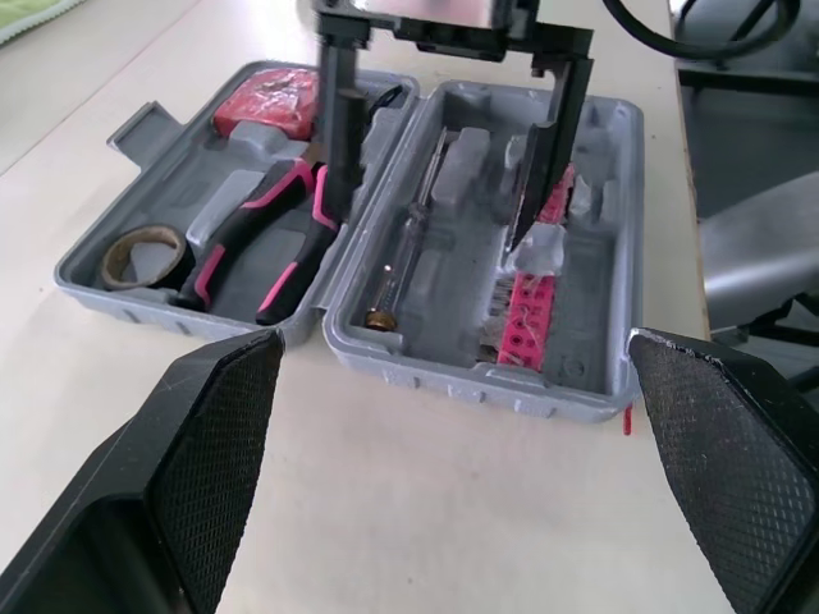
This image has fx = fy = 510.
- the tape roll at <174, 274>, width
Give it in m.
- 0.041 m.
- camera to the tape roll at <174, 274> distance pls
Give it in m.
- 0.231 m.
- Any idea how far the tape roll at <174, 274> is from the tool case at <192, 166> in m?
- 0.083 m.
